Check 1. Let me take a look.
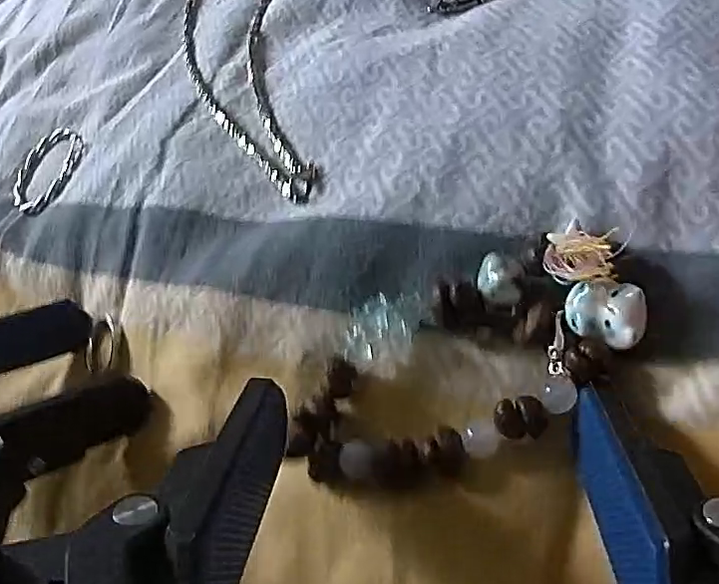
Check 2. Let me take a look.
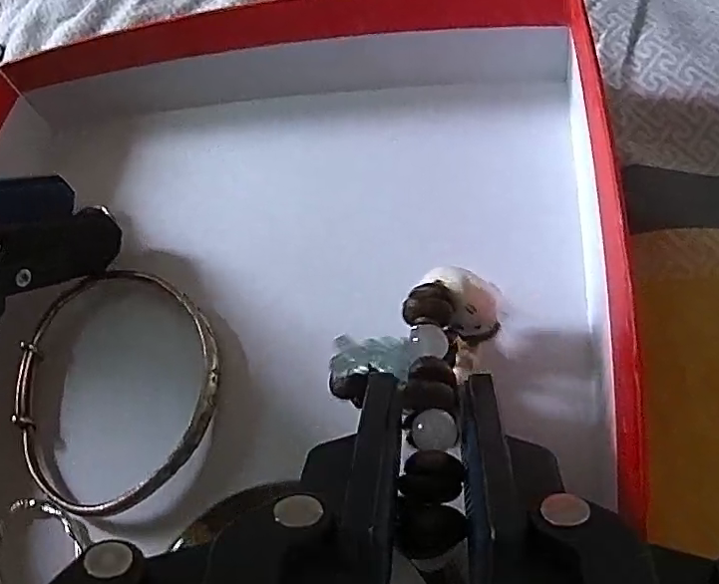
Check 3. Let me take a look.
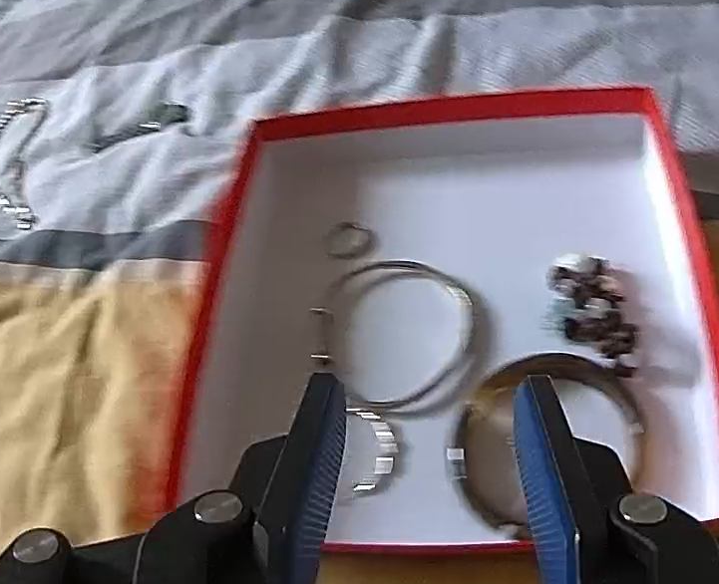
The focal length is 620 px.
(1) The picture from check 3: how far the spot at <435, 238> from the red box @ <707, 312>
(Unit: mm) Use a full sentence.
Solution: A string stretched from the spot at <435, 238> to the red box @ <707, 312> would measure 131 mm.
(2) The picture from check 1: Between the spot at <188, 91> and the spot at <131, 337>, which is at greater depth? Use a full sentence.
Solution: As for the spot at <188, 91> and the spot at <131, 337>, the farther away is the spot at <188, 91>.
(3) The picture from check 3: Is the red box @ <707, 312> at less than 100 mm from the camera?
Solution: no
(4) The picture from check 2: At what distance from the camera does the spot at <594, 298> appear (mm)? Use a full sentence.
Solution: The estimated depth of the spot at <594, 298> from the camera is 134 mm.
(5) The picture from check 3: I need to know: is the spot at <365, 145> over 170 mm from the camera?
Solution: yes
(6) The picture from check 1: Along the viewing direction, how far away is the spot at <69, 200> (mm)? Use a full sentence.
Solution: The distance between the lens and the spot at <69, 200> is 214 mm.
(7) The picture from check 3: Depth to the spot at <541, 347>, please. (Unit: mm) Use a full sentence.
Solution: The estimated depth of the spot at <541, 347> from the camera is 247 mm.
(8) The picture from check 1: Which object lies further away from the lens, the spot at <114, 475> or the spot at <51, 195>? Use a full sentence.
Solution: Of the spot at <114, 475> and the spot at <51, 195>, the more remote from the camera is the spot at <51, 195>.
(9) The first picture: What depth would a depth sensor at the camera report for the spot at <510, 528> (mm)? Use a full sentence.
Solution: The scene depth at the spot at <510, 528> is 110 mm.
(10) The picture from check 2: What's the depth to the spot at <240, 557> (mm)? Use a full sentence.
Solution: In camera coordinates, the spot at <240, 557> has a depth of 71 mm.
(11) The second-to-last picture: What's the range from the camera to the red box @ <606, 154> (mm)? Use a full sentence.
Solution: From the lens, the red box @ <606, 154> is about 115 mm away.
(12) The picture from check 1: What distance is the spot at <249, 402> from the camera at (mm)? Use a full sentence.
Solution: From where the picture was taken, the spot at <249, 402> is about 107 mm away.
